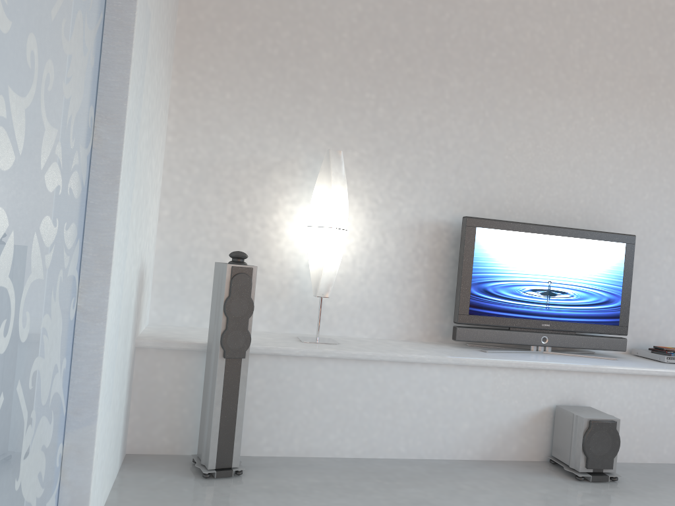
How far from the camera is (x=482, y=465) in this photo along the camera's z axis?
3610 mm

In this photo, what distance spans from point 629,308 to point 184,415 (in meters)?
3.24

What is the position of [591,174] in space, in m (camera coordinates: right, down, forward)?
(1.97, -0.61, 4.54)

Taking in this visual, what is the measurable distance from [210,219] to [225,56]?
3.62 feet

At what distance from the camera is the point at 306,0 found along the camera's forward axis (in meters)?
4.06

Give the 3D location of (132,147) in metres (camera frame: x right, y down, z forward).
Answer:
(-0.86, -0.44, 2.45)

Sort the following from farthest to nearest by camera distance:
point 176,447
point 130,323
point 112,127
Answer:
point 176,447 → point 130,323 → point 112,127

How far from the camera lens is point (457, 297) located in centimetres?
409

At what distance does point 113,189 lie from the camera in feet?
6.96

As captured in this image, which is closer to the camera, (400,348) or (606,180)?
(400,348)

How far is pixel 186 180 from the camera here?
3.90 m

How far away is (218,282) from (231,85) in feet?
5.11

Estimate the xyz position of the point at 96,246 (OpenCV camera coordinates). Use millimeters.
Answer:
(-870, -25, 2111)

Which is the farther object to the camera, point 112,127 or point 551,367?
point 551,367

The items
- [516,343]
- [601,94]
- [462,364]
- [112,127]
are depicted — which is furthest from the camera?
[601,94]

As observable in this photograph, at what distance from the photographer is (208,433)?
10.0ft

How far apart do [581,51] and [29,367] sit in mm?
4410

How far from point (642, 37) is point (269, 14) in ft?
9.65

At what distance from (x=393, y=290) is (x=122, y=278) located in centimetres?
215

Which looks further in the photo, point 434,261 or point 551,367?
point 434,261

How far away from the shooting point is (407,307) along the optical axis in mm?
4229

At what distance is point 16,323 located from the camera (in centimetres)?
145

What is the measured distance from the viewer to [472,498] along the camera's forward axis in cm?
307
